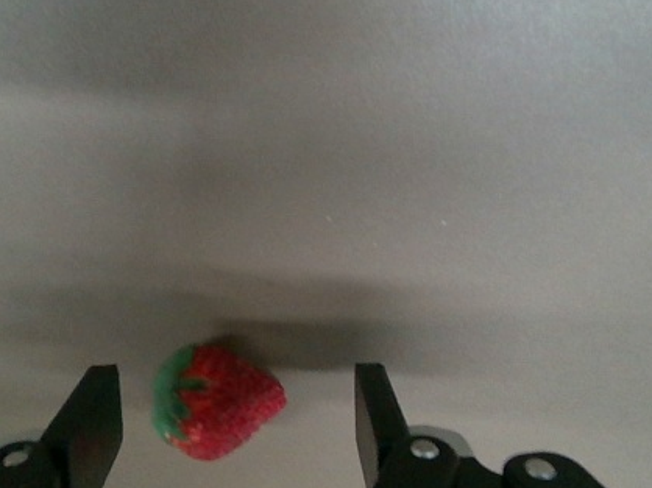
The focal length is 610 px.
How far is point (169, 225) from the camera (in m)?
0.172
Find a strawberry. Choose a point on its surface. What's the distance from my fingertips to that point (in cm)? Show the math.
Where the fingertips would meet: at (237, 390), depth ≈ 16.4 cm
Strawberry: at (216, 398), depth ≈ 17.0 cm
Forward = object depth - fingertip depth = 17.0 - 16.4 = 0.6 cm
Right of the fingertips ≈ -0.6 cm
Down from the fingertips ≈ 0.5 cm
Straight-line distance = √(forward² + right² + down²) = √(0.6² + (-0.6)² + 0.5²) = 1.0 cm
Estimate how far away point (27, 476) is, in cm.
10.7
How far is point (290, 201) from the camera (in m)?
0.167
